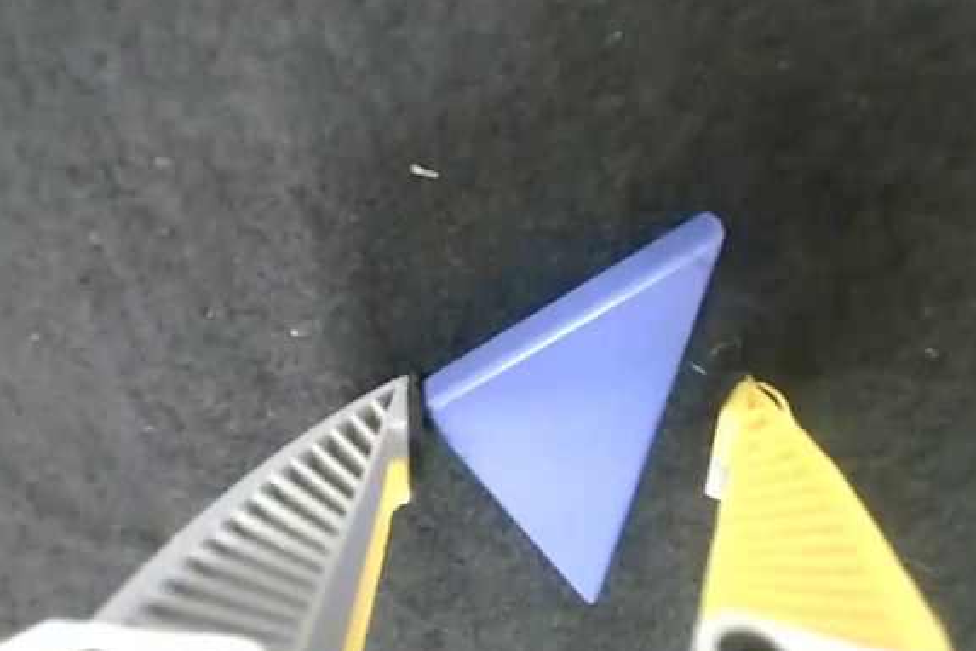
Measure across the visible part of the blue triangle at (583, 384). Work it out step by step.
Real span ≈ 2.8 cm
Opposite edges: (476, 347), (661, 412)
Span in the image = √((661 − 476)² + (412 − 347)²) = 196 px
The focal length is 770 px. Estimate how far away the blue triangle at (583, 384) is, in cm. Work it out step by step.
Depth = focal length × real span ÷ span in the image = 770 × 2.8 ÷ 196 = 11.0 cm
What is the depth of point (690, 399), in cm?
11.6
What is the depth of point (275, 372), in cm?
11.3
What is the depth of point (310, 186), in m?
0.102
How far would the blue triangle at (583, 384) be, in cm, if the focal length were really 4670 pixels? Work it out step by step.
Depth = focal length × real span ÷ span in the image = 4670 × 2.8 ÷ 196 = 66.7 cm
